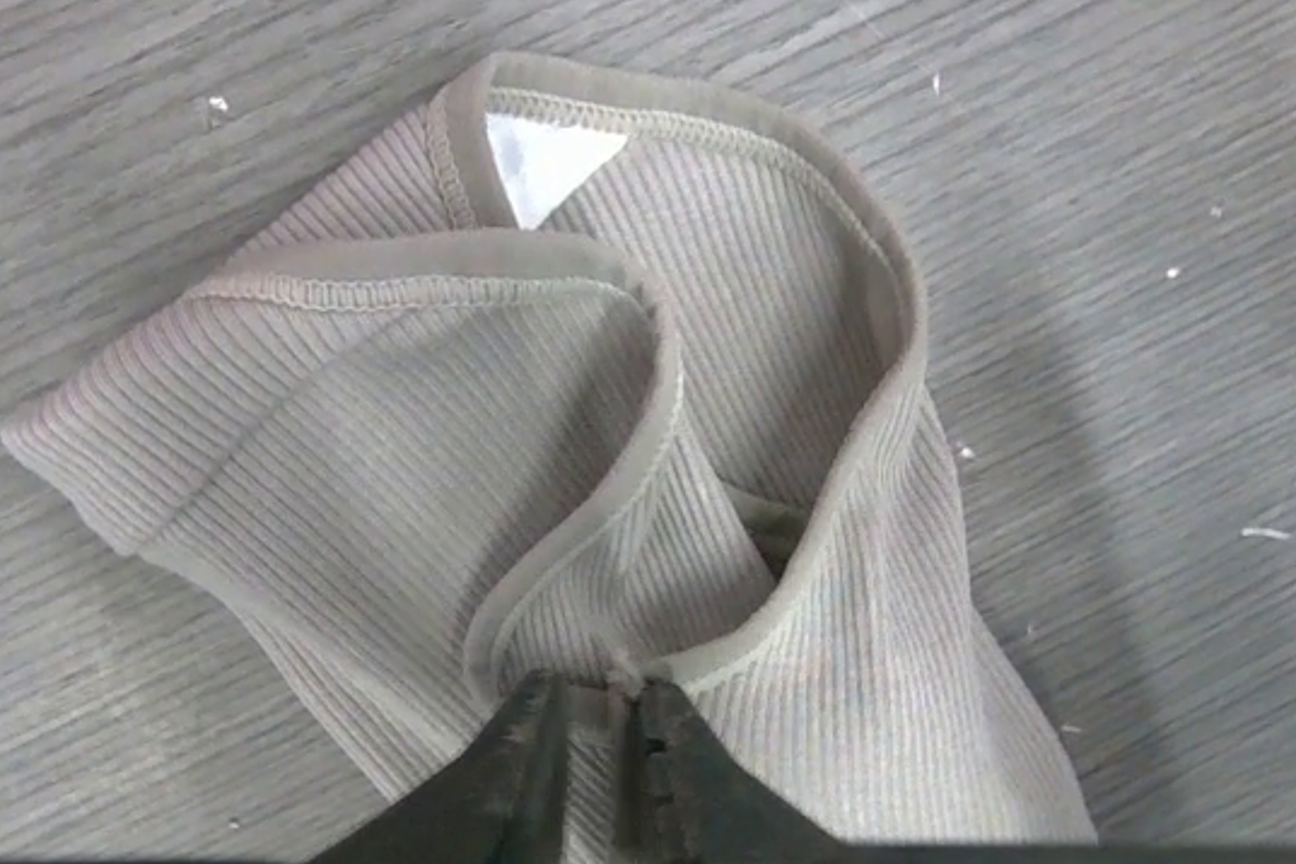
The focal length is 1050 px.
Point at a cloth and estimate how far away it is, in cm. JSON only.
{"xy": [505, 450], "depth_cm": 15.4}
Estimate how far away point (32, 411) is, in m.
0.139
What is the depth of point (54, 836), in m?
0.156
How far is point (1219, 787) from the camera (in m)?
0.194
